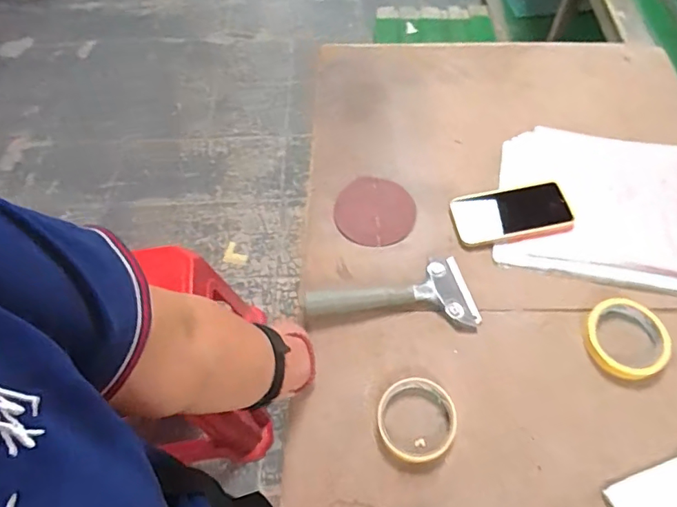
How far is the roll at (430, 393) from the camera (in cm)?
53.9
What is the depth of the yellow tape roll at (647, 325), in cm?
58.1
